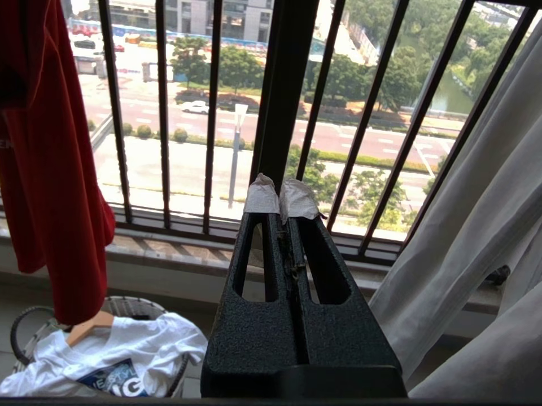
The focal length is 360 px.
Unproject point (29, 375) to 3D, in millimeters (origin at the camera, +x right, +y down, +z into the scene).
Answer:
(-547, 390, 786)

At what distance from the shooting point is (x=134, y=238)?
121.3 centimetres

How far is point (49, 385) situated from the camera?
2.579ft

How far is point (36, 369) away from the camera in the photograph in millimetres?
801

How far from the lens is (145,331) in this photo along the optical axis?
2.711 feet

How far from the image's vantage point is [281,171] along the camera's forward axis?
1.042m

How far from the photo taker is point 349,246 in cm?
126.6

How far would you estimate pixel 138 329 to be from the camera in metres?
0.832

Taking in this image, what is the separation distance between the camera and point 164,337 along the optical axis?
80.7 cm

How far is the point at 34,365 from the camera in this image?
0.806 metres
